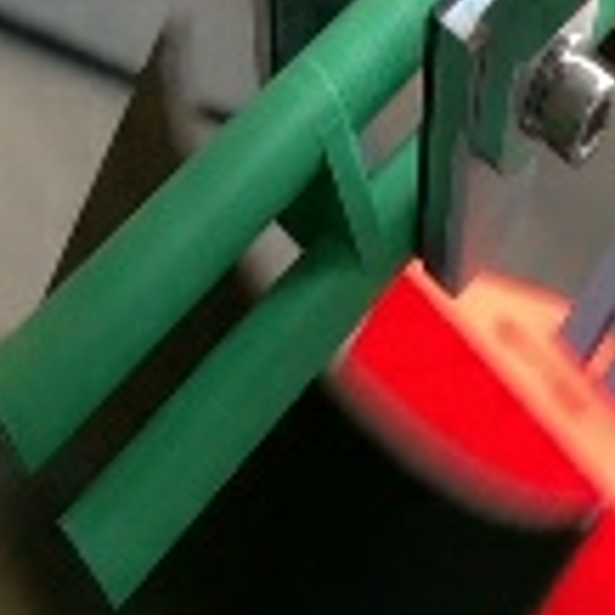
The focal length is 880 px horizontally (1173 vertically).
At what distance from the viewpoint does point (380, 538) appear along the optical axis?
16.1cm

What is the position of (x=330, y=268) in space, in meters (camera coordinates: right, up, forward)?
(0.003, 0.004, 0.131)

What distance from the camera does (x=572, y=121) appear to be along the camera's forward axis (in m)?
0.111

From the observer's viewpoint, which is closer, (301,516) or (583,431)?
(301,516)

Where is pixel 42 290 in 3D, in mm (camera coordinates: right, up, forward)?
(-74, 3, 248)

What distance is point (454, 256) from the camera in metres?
0.128

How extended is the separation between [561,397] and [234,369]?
0.209 metres

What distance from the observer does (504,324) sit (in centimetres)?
33.6

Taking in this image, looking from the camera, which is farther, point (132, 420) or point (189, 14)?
point (189, 14)

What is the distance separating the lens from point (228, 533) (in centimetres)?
17.9

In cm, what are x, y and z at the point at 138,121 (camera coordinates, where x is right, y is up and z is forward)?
(-3.7, 3.1, 19.6)

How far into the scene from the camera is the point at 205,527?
0.597ft

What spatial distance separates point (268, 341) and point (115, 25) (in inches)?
12.74

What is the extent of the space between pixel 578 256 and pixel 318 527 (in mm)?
442

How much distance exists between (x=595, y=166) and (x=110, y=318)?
0.519 meters

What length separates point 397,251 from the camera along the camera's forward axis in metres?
0.133

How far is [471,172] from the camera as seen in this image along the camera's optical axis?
0.119 meters

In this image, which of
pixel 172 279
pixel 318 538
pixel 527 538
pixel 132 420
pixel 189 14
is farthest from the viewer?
pixel 189 14

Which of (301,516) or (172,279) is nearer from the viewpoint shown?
(172,279)

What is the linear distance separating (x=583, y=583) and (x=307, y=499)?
13.6cm

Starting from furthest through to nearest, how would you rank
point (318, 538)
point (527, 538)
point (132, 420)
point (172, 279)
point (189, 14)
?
point (189, 14)
point (132, 420)
point (318, 538)
point (527, 538)
point (172, 279)

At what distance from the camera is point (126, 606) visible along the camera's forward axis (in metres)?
0.170

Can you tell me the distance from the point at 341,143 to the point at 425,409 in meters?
0.189
